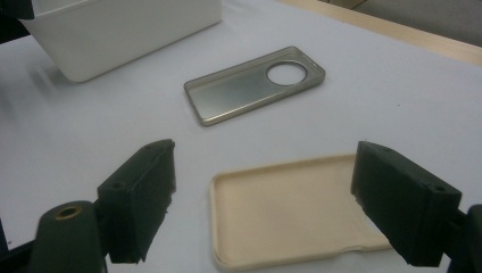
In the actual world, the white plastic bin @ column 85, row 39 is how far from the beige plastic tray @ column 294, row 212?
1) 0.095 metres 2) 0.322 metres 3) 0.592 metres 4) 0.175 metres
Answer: 2
